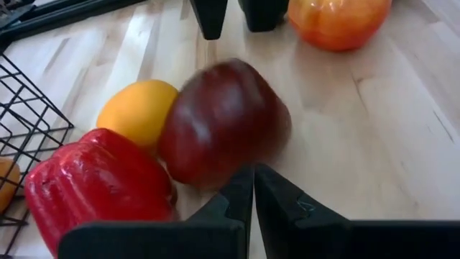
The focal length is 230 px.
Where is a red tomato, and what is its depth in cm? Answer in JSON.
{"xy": [336, 24], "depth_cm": 18.3}
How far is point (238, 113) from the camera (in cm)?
12.6
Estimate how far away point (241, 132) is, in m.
0.127
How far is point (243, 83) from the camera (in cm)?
13.0
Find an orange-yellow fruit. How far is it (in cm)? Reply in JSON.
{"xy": [133, 114], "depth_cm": 16.5}
